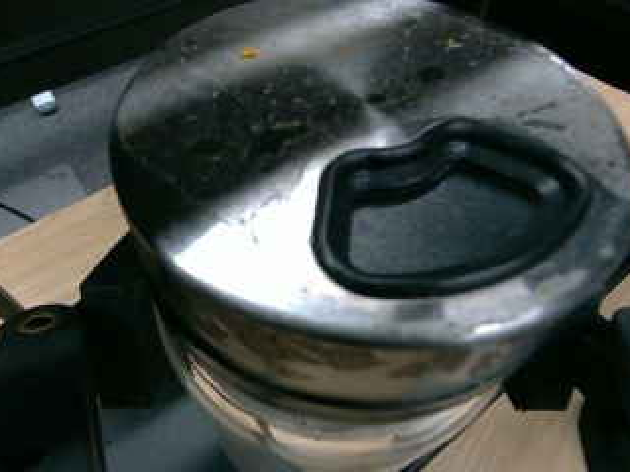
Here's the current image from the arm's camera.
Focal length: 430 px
estimated 3D distance, the point at x=26, y=353 to the point at x=40, y=189: 1.491 metres.
estimated depth of the point at x=40, y=189: 1.292 metres.
lens-to-point at x=46, y=400 distance: 0.056 metres.
the point at x=40, y=109 vs the point at x=121, y=366 depth delta: 1.438 metres.
more remote of the point at x=40, y=368 and the point at x=453, y=449: The point at x=453, y=449.
depth to the point at x=26, y=353: 0.064 metres.
